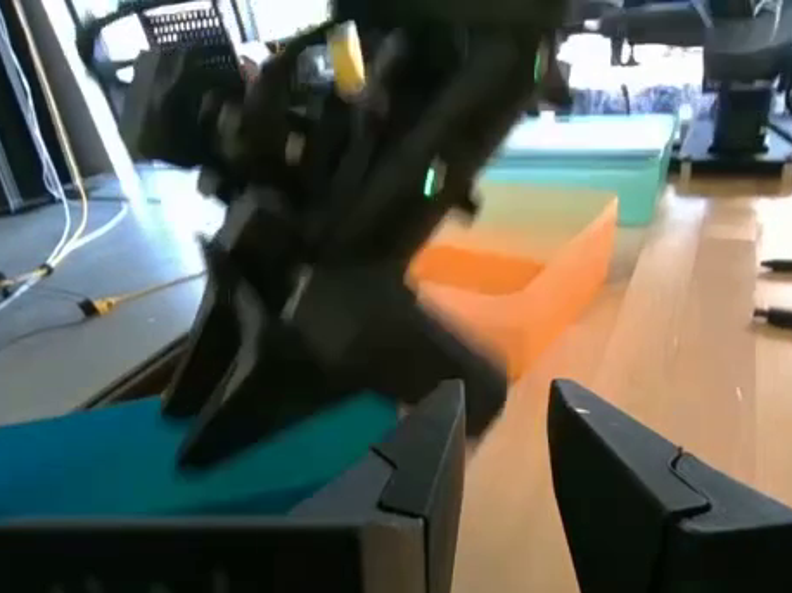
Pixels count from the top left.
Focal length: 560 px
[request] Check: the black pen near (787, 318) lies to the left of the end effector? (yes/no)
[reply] No.
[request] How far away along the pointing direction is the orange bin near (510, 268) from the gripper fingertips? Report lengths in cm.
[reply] 40.4 centimeters ahead.
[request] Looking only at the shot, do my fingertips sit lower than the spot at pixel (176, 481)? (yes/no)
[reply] No.
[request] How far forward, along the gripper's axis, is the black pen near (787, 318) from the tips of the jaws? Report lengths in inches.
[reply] Roughly 10.6 inches ahead of the tips.
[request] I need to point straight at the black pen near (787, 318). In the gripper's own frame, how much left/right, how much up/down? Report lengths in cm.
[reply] The alignment correction needed for the black pen near (787, 318) in the gripper's own frame is 21.9 centimeters to the right and 7.8 centimeters down.
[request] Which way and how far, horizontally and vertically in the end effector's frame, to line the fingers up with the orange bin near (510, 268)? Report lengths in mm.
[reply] Move the gripper 38 millimeters to the right and 79 millimeters down.
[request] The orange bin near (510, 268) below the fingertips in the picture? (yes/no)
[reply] No.
